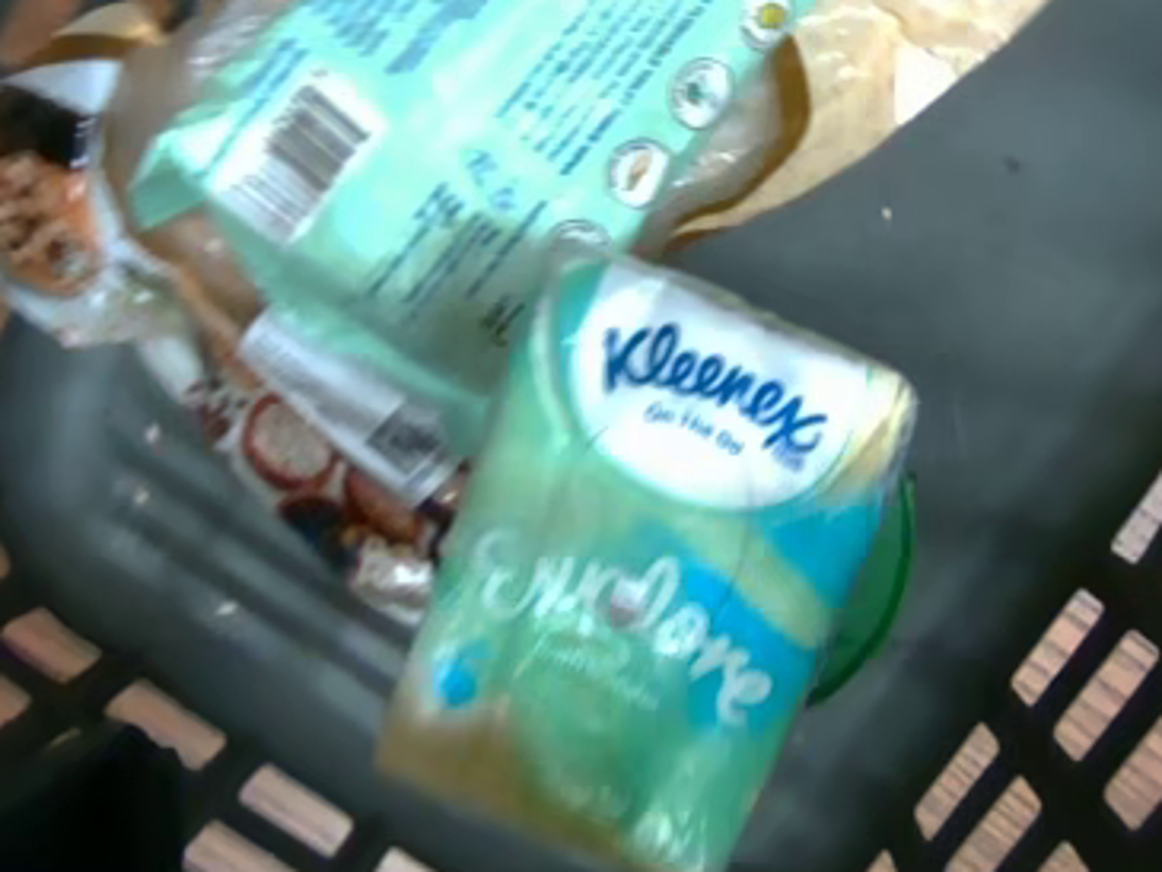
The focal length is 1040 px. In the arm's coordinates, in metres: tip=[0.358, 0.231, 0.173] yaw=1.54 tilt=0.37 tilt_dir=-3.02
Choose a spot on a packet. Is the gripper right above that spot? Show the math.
Packet: pixel (686, 469)
Spot straight below the gripper: (674, 660)
Offset right in the image ≈ 0.000 m
Offset up in the image ≈ 0.024 m
Image right, in the arm's axes = (cos(yaw), sin(yaw)) = (cos(1.54), sin(1.54)) = (0.031, 1.000)
Image up, in the arm's axes = (-sin(yaw), cos(yaw)) = (-1.000, 0.031)
Move = offset right * image right + offset up * image up = 0.000 * (0.031, 1.000) + 0.024 * (-1.000, 0.031) = (-0.024, 0.001) m
New position = tip + move = (0.358, 0.231) + (-0.024, 0.001) = (0.334, 0.232) m
Length of the move = sqrt((-0.024)^2 + 0.001^2) = 0.024 m
Lined up (within 0.02 m)? 0.024 >= 0.02, so no
